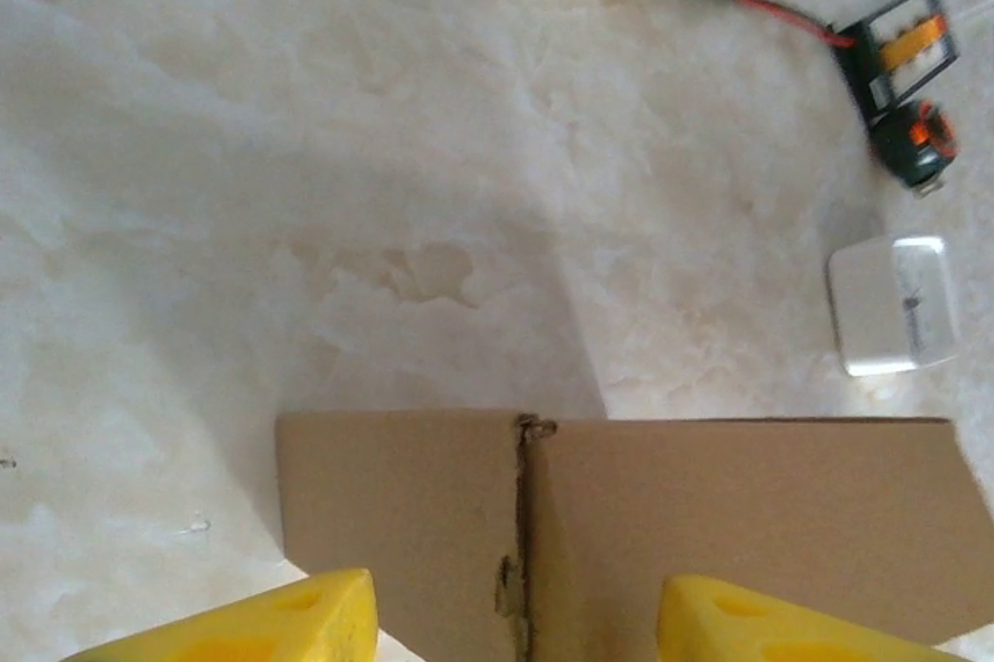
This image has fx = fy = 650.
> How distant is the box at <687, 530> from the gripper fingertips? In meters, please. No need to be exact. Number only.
0.04
